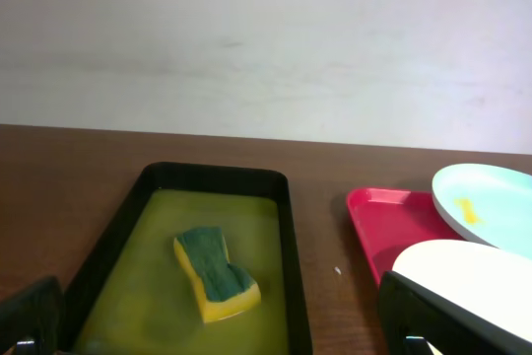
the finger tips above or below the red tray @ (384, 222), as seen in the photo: below
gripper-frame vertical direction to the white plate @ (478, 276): down
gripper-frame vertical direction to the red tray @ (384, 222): down
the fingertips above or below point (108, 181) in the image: below
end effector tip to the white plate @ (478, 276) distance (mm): 358
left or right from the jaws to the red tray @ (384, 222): right
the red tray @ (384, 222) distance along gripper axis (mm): 269
